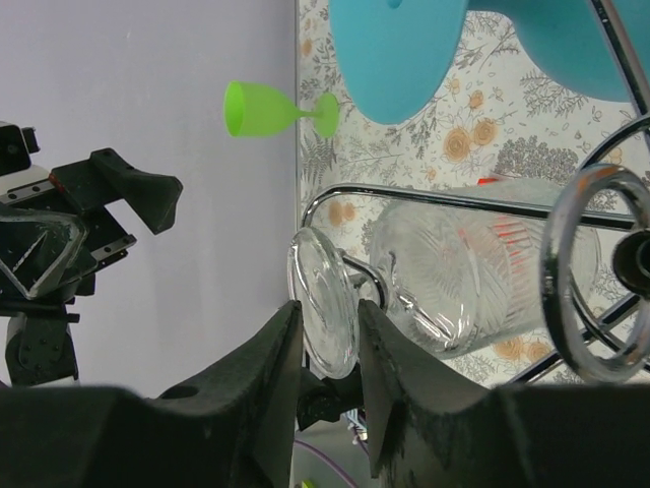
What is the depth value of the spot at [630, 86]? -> Roughly 9.5 cm from the viewpoint.
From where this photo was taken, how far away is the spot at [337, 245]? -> About 76.1 cm from the camera.
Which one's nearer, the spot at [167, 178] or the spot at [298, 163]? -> The spot at [167, 178] sits closer.
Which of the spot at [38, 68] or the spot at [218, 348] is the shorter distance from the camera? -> The spot at [38, 68].
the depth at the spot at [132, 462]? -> Looks like 3.3 cm.
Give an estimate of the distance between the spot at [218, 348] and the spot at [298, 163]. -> My estimate is 42.2 cm.
